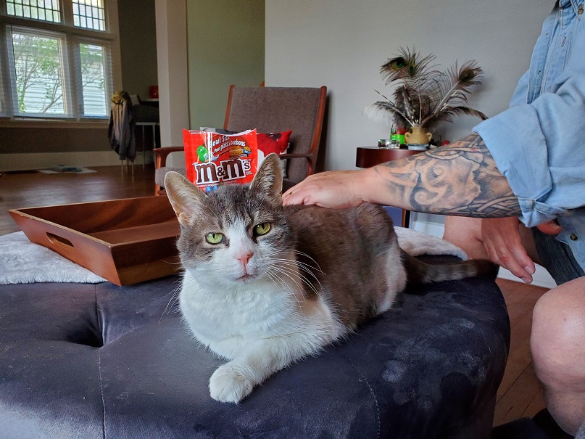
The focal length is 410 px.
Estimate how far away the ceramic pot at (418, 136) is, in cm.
224.4
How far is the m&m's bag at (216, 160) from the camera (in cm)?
115.7
